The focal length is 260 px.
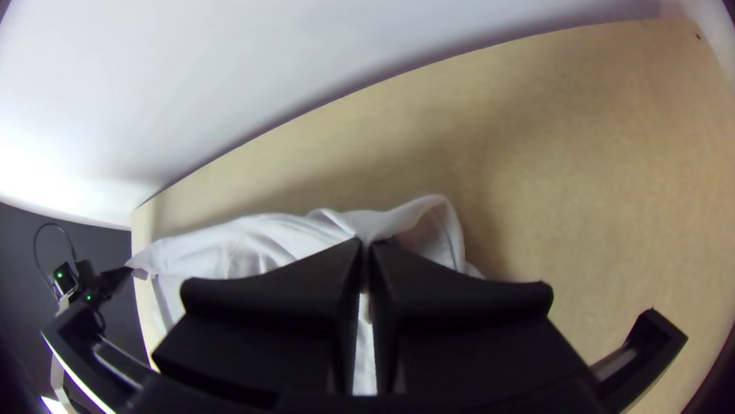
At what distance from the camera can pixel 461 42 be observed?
0.198 m

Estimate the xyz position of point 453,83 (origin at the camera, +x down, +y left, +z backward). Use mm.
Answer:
(-62, -59, -164)

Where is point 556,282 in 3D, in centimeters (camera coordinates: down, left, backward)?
(6.1, -10.8, -11.1)

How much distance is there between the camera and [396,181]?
0.564 feet

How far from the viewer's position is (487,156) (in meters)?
0.146

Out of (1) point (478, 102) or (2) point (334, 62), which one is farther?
(2) point (334, 62)

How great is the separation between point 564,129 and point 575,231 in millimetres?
60

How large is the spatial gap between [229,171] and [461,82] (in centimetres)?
25.2

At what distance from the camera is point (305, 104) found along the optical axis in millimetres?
266

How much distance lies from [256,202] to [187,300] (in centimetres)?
21.3

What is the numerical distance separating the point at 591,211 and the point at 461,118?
0.333ft

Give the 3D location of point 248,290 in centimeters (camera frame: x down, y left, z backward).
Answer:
(2.1, 2.2, -4.2)

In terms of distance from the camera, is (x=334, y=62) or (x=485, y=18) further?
(x=334, y=62)

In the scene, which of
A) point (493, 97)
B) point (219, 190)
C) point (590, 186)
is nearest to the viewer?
point (590, 186)

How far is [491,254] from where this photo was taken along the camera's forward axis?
13.4 centimetres

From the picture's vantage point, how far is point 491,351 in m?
0.032

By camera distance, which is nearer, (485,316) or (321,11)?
(485,316)

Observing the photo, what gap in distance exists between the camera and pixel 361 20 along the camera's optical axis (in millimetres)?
170

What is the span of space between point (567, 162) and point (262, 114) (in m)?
0.282

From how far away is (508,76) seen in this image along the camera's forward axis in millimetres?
146

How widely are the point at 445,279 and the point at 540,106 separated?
13.6cm

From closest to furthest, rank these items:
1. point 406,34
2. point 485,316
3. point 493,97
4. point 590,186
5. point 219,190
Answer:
point 485,316 < point 590,186 < point 493,97 < point 406,34 < point 219,190

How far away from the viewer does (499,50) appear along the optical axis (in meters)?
0.151
